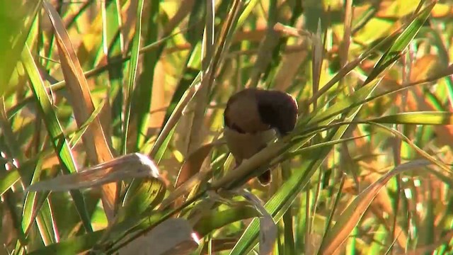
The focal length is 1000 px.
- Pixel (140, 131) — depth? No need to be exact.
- Around 36 inches.
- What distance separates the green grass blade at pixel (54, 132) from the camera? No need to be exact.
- Around 31 inches.
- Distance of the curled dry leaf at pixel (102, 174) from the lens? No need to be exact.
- Around 28 inches.
